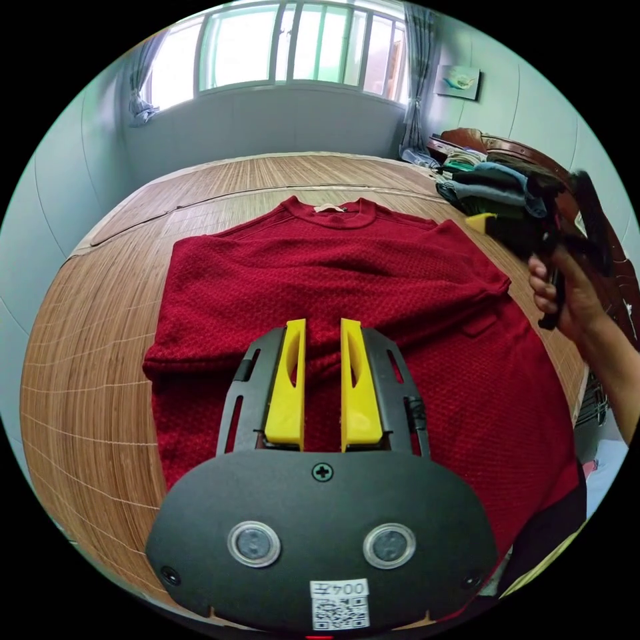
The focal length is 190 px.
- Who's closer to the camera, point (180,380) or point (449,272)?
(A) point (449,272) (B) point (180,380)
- B
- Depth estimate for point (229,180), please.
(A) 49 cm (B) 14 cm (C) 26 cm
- A
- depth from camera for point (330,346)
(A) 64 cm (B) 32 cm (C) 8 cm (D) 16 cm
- D
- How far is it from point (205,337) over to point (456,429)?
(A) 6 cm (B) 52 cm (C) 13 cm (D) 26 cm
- D
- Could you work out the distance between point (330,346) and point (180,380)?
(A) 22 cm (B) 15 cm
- B
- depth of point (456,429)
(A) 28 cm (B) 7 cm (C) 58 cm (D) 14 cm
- D
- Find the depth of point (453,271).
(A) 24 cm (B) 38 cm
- A
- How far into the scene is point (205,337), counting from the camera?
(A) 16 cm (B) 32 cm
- A
